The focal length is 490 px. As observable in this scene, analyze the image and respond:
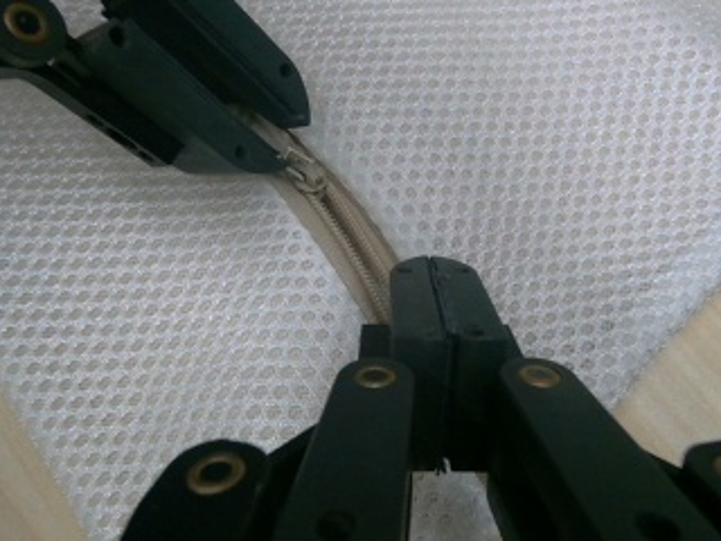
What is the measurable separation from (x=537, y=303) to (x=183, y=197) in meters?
0.090

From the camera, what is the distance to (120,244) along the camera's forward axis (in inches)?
4.88

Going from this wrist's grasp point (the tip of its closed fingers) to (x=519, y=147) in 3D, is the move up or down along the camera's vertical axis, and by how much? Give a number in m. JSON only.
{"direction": "up", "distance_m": 0.037}

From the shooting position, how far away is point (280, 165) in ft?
0.338

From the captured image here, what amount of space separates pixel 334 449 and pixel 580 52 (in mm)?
124

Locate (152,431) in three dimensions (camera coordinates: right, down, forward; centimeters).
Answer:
(-4.5, 3.5, 10.9)

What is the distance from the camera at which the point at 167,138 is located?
3.67 inches

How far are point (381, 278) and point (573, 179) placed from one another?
2.15 inches

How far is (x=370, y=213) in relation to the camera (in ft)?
0.390

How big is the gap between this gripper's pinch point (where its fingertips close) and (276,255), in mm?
37

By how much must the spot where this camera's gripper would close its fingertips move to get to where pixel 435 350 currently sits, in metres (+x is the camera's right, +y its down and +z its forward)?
(-0.005, 0.004, -0.047)

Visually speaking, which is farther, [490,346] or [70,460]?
[70,460]

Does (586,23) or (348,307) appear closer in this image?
(348,307)

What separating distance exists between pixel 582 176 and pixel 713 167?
0.108ft

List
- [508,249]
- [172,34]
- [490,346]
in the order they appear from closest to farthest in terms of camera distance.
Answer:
[490,346]
[172,34]
[508,249]

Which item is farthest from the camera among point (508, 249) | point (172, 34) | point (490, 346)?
point (508, 249)

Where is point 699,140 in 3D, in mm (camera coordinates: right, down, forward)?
(85, -33, 118)

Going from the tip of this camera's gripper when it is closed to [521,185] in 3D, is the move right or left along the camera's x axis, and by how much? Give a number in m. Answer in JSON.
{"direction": "right", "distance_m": 0.025}

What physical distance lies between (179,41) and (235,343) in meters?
0.064

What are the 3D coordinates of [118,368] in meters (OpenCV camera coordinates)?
(-0.055, 0.022, 0.115)

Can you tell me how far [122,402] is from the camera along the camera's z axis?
0.112m

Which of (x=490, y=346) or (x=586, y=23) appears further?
(x=586, y=23)

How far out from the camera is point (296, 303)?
0.114 meters

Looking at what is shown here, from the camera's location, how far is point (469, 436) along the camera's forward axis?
0.068 metres

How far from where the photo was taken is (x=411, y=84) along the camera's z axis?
0.417 feet

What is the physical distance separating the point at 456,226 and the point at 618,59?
6.4 cm

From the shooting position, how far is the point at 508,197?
118mm
